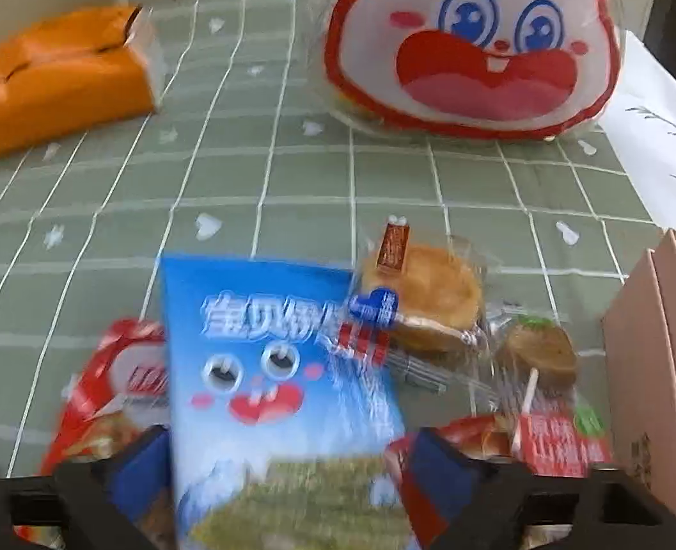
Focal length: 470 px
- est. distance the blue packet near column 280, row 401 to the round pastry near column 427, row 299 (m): 0.075
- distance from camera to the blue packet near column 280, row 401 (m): 0.157
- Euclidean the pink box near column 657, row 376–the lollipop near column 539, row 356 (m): 0.052
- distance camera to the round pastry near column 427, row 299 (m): 0.194
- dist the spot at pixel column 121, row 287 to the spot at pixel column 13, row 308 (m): 0.068
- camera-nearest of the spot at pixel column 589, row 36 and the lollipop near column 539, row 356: lollipop near column 539, row 356
